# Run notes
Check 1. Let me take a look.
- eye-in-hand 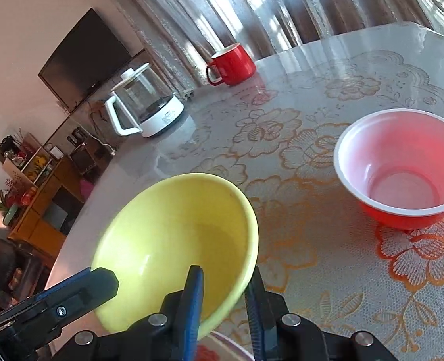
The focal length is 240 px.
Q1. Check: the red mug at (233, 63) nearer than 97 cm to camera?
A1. yes

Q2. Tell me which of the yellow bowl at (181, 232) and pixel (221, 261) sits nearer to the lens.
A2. pixel (221, 261)

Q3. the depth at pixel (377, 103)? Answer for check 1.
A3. about 26.0 cm

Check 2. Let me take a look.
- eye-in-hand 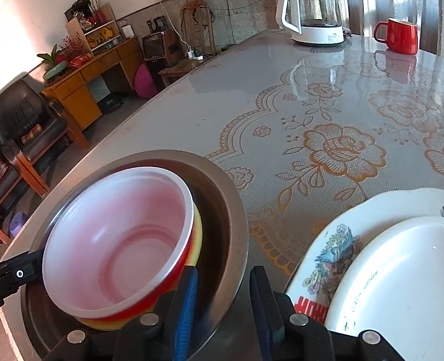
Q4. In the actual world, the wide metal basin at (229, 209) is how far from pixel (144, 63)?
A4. about 277.5 cm

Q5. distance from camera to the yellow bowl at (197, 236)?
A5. about 12.4 cm

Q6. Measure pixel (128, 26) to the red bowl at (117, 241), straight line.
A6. about 302.0 cm

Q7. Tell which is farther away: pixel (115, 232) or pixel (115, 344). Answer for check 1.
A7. pixel (115, 232)

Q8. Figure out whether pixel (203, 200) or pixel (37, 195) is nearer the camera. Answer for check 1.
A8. pixel (203, 200)

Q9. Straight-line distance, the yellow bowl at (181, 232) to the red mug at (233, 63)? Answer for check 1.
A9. about 47.3 cm

